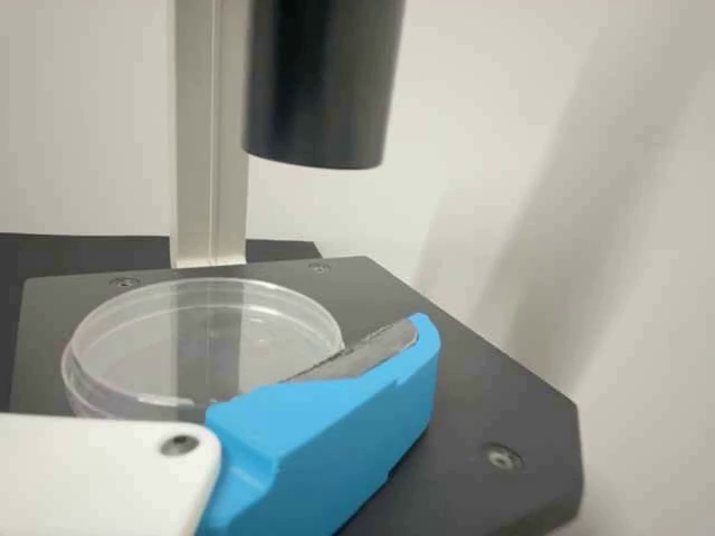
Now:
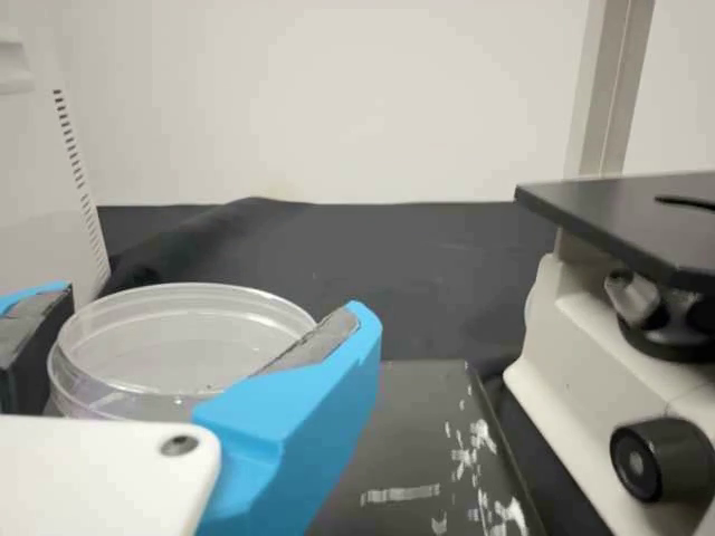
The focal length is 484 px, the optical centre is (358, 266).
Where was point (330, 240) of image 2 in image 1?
out of view
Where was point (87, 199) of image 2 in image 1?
out of view
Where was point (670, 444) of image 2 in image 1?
out of view
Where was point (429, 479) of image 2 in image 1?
out of view
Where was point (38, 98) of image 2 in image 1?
out of view
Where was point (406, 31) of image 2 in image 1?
out of view
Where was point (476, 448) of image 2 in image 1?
out of view
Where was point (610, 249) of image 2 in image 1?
out of view
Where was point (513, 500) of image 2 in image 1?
out of view
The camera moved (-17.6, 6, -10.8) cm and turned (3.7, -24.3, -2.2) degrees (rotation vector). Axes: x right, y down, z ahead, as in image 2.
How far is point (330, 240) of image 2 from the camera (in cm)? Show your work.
In image 1: out of view, so can't triangulate
Depth by eye ≈ 78.8 cm
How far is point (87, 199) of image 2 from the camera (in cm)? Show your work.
In image 1: out of view, so can't triangulate
Depth by eye ≈ 56.8 cm
